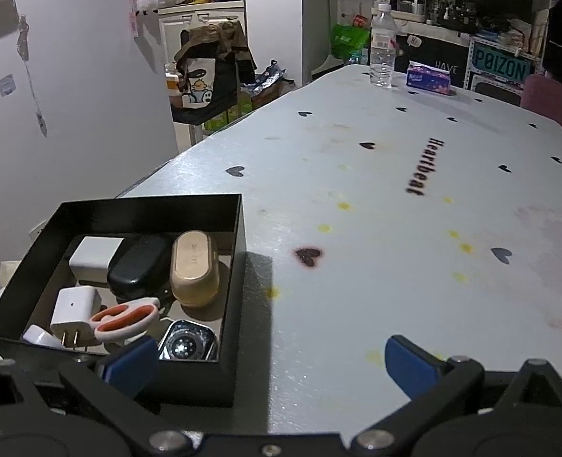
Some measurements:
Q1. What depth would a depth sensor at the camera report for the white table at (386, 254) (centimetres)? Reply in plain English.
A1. About 36 cm.

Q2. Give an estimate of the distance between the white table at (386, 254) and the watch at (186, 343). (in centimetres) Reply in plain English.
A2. I'd say 22 cm.

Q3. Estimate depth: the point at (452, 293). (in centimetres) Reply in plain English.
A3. 31 cm.

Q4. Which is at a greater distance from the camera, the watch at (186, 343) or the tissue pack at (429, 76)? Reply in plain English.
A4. The tissue pack is farther.

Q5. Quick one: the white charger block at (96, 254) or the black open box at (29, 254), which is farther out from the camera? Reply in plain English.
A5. The white charger block is deeper.

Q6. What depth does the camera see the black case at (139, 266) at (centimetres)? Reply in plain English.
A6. About 30 cm from the camera.

